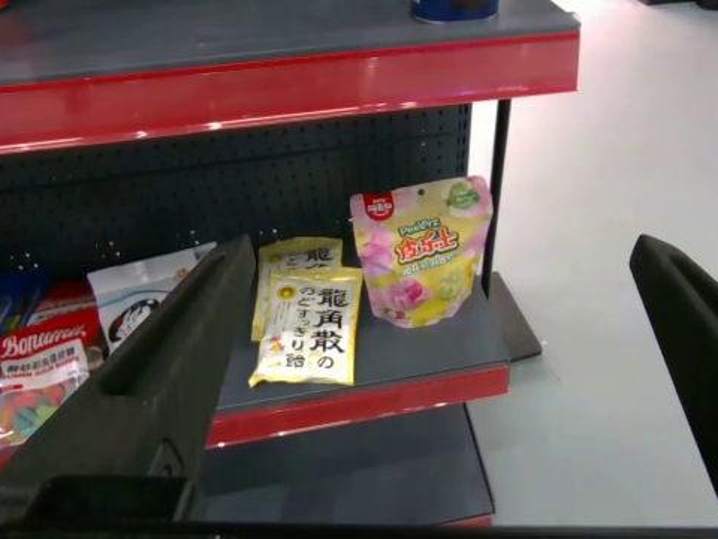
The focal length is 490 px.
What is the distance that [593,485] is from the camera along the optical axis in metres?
1.04

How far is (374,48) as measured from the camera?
0.32 metres

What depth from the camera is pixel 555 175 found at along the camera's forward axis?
1.72 metres

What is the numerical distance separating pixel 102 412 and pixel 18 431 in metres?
0.68

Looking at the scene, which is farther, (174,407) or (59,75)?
(59,75)

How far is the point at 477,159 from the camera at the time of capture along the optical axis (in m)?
1.72

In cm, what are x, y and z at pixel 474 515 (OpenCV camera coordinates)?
(22.0, 46.3, 91.2)

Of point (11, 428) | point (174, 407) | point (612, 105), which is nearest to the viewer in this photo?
point (174, 407)

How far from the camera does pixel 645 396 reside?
1.16 m

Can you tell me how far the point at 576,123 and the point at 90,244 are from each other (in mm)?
1781

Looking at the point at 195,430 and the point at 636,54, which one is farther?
the point at 636,54

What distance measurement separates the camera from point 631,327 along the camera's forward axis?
4.239 ft

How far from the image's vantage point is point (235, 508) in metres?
0.96

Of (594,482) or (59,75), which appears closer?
(59,75)

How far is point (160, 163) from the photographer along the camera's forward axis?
71.8cm

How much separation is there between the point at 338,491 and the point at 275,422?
0.41 meters

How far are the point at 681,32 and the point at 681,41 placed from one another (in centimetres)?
10.3

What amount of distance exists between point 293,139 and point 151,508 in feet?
2.28

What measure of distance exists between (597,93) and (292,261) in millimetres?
1838

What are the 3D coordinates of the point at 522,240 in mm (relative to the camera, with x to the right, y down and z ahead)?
(526, -91, 1537)

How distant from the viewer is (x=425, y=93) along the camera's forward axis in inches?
13.21

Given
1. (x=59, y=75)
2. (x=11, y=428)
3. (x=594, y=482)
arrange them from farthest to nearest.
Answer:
1. (x=594, y=482)
2. (x=11, y=428)
3. (x=59, y=75)

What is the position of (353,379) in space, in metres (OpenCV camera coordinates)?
(-0.004, 0.142, 0.639)
